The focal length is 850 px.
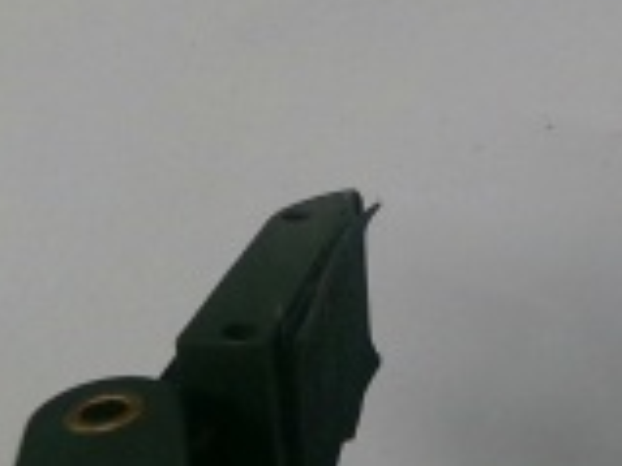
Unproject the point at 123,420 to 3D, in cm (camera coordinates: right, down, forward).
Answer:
(-1.4, 1.5, 7.2)

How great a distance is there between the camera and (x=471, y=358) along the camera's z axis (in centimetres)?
13.6

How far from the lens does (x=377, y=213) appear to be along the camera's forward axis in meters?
0.164

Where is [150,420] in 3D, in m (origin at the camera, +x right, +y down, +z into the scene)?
(-0.012, 0.015, 0.072)

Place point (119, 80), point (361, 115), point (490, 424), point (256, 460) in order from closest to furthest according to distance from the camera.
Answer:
1. point (256, 460)
2. point (490, 424)
3. point (361, 115)
4. point (119, 80)

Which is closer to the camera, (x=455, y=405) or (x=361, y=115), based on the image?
(x=455, y=405)

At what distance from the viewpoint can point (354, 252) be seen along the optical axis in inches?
3.73

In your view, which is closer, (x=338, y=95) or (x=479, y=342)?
(x=479, y=342)

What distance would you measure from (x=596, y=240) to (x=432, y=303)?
0.030 meters

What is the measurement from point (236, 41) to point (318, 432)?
152 mm

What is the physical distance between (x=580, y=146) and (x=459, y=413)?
56 millimetres

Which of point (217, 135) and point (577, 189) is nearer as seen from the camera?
point (577, 189)

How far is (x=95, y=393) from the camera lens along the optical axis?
76mm

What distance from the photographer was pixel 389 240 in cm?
15.8

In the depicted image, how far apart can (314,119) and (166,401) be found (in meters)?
0.120

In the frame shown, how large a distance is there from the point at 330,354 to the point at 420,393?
56mm

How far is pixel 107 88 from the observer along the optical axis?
225 millimetres

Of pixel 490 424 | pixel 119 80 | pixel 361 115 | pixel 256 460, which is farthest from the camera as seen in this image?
pixel 119 80

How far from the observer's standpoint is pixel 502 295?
5.53 inches

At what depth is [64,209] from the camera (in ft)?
0.663

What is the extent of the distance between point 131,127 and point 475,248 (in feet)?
0.318

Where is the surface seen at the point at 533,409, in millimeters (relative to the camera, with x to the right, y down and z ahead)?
(34, 27, 126)

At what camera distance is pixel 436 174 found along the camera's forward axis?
163 mm
